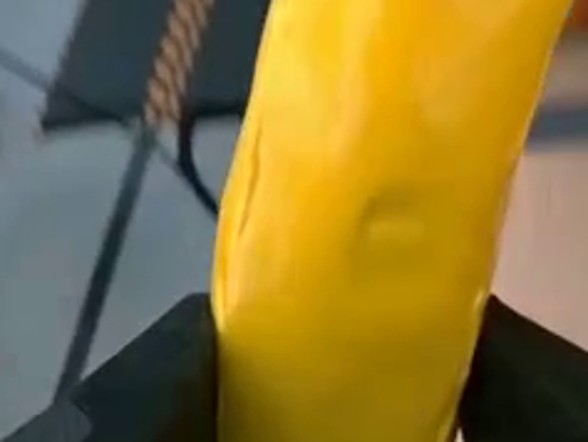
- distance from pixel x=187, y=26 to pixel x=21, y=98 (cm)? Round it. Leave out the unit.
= 65
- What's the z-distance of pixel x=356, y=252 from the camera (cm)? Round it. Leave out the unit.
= 8
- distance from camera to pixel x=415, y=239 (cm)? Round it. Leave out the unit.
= 8
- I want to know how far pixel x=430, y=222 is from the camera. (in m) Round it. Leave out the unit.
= 0.08
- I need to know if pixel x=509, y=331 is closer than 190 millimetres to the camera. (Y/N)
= Y
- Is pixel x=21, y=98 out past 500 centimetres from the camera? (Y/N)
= N
